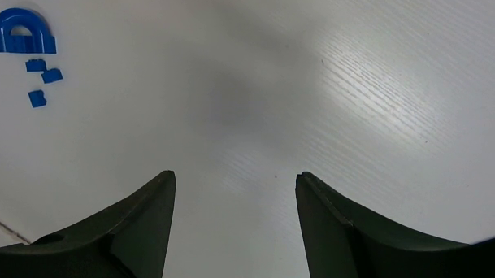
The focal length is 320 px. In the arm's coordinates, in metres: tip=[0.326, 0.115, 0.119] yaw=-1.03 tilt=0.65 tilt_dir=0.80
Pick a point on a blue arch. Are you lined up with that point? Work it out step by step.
Blue arch: at (23, 31)
Where the gripper would land if lowered vertically: (266, 119)
Gap right in the image ≈ -0.228 m
Gap up in the image ≈ 0.079 m
Image right, in the arm's axes = (cos(yaw), sin(yaw)) = (cos(-1.03), sin(-1.03)) = (0.515, -0.857)
Image up, in the arm's axes = (-sin(yaw), cos(yaw)) = (0.857, 0.515)
Move = gap right × image right + gap up × image up = -0.228 × (0.515, -0.857) + 0.079 × (0.857, 0.515) = (-0.050, 0.236) m
Goal = tip + move = (0.326, 0.115) + (-0.050, 0.236) = (0.276, 0.351) m
Distance to move = √((-0.050)² + 0.236²) = 0.241 m
Lined up (within 0.02 m)? 0.241 ≥ 0.02, so no
